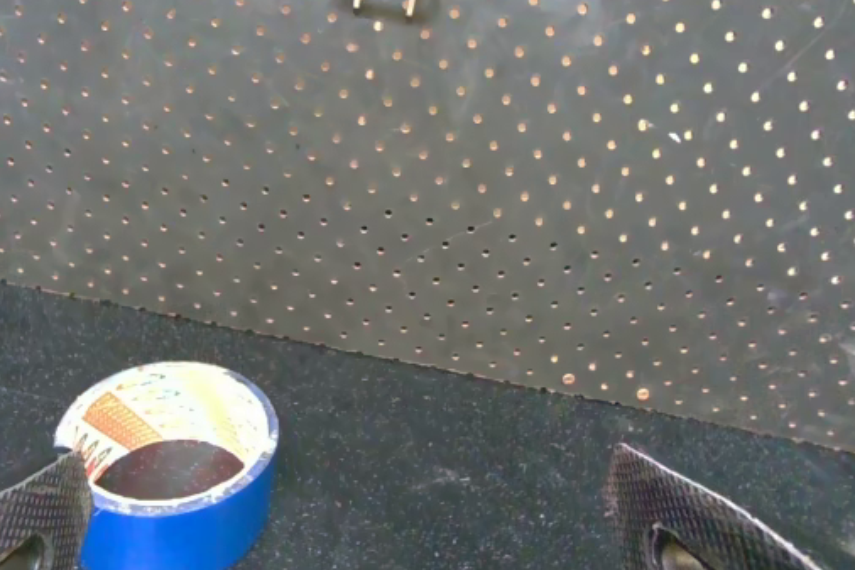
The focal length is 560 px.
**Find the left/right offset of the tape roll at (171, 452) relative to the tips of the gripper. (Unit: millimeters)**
Left by 95 millimeters.

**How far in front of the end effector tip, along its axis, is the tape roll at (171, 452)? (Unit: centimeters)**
13.8 centimeters.

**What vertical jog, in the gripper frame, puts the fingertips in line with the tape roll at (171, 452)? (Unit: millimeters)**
Down by 139 millimeters.

